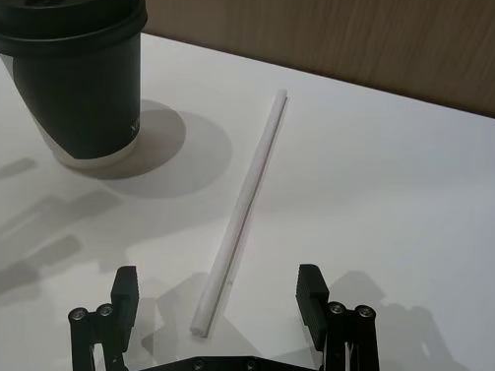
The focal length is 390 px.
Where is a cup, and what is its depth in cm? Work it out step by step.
Location: (73, 71)
Edges: (20, 93), (147, 14)
Apparent span = √((147 − 20)² + (93 − 14)²) = 150 px
Actual span ≈ 8.2 cm
Depth = focal length × actual span / apparent span = 390 × 8.2 / 150 = 21.3 cm
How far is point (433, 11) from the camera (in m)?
0.28
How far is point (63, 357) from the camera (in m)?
0.17
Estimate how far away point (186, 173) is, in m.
0.26
